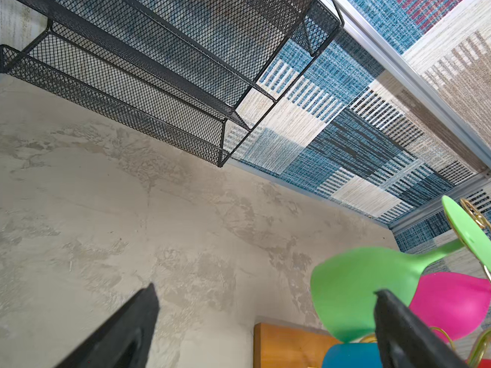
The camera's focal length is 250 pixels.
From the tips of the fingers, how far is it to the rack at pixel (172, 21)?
17.6 in

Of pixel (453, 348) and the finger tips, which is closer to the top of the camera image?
the finger tips

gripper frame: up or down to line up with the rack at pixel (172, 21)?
up

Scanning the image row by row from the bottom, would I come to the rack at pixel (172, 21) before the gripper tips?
no

